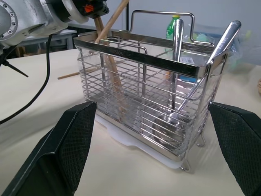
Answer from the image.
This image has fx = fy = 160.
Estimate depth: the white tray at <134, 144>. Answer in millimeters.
244 mm from the camera.
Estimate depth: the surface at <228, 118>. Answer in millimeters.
80 mm from the camera.
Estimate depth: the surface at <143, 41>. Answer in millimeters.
246 mm from the camera.
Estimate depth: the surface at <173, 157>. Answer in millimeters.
211 mm from the camera.
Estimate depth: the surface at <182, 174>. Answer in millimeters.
204 mm from the camera.
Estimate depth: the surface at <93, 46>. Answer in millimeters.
208 mm from the camera.
